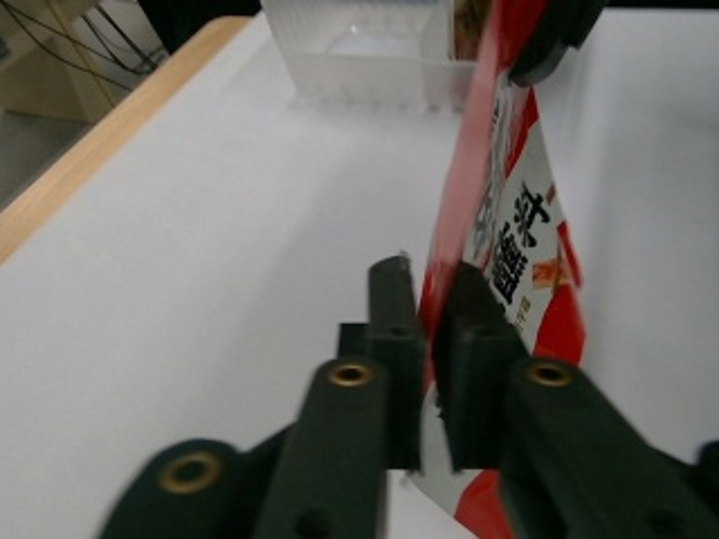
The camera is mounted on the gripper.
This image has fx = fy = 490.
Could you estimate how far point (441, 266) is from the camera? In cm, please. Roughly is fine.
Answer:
Depth: 10 centimetres.
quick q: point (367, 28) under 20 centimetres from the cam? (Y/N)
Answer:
N
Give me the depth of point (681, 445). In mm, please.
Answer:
224 millimetres from the camera.
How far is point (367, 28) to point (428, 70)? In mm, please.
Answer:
168 millimetres
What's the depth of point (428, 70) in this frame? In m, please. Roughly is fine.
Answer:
0.39 metres or so.
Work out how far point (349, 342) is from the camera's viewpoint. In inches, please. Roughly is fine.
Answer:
That's 4 inches.
